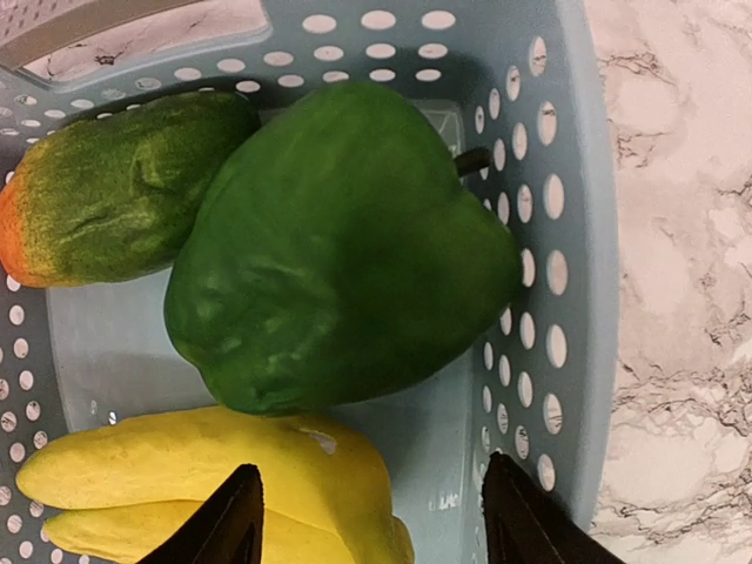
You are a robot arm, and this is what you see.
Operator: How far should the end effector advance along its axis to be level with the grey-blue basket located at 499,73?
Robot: around 45 mm
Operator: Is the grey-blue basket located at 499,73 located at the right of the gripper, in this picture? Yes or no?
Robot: yes
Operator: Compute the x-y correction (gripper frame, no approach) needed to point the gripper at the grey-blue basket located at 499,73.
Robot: 34 mm to the right, 95 mm up
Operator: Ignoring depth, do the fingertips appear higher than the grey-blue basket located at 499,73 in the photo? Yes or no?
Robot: no
